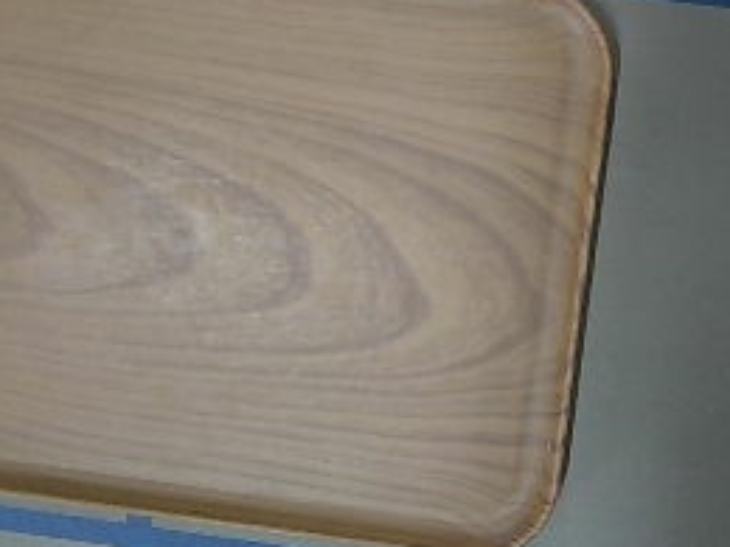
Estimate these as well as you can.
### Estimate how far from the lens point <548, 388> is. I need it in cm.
Point <548, 388> sits about 50.4 centimetres away.

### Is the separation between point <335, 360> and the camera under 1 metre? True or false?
True

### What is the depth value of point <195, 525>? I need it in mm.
That's 536 millimetres.

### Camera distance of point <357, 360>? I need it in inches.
It's 20.1 inches away.

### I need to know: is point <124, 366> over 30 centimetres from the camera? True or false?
True

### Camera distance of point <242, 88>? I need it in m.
Its depth is about 0.493 metres.

